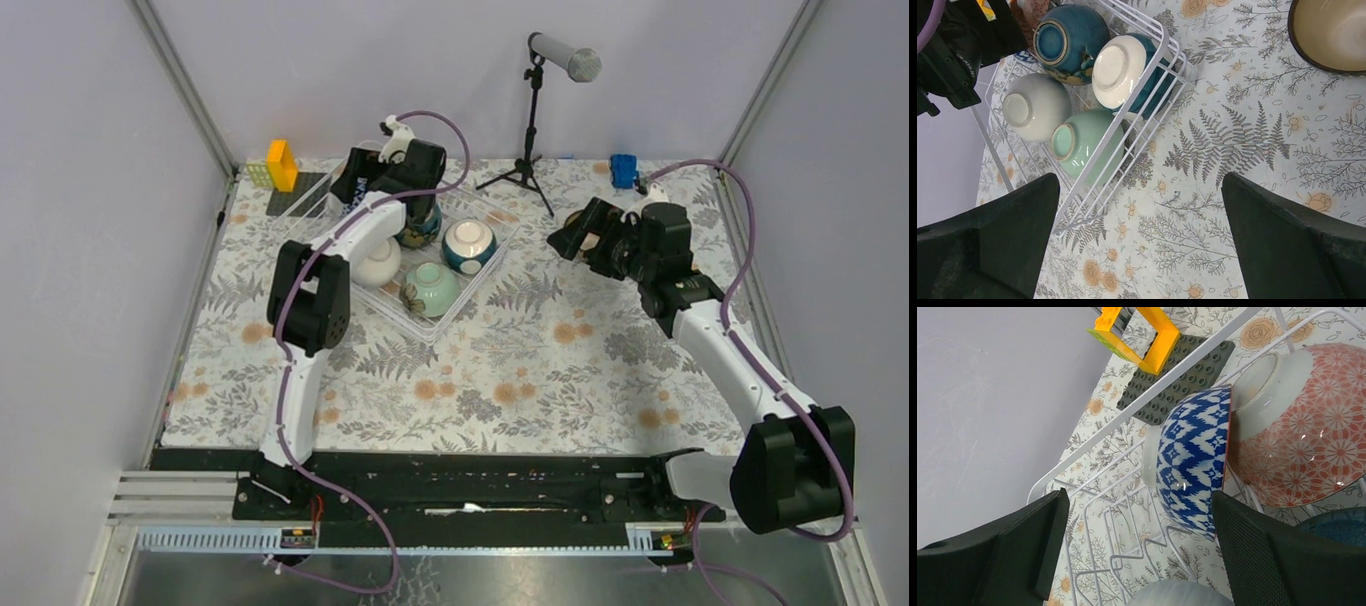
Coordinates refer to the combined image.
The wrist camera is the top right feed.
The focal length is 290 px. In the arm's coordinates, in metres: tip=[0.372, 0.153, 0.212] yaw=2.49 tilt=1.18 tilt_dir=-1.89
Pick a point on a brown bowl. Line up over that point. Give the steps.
Brown bowl: at (1362, 23)
Spot straight below the gripper: (1264, 187)
Error right in the image ≈ 0.104 m
Error up in the image ≈ 0.145 m
Image right, in the arm's axes = (cos(yaw), sin(yaw)) = (cos(2.49), sin(2.49)) = (-0.795, 0.606)
Image up, in the arm's axes = (-sin(yaw), cos(yaw)) = (-0.606, -0.795)
Move = error right × image right + error up × image up = 0.104 × (-0.795, 0.606) + 0.145 × (-0.606, -0.795) = (-0.171, -0.052) m
Target = tip + move = (0.372, 0.153) + (-0.171, -0.052) = (0.201, 0.101) m
Length of the move = √((-0.171)² + (-0.052)²) = 0.179 m
Lined up before moving (within 0.02 m)? 0.179 ≥ 0.02, so no
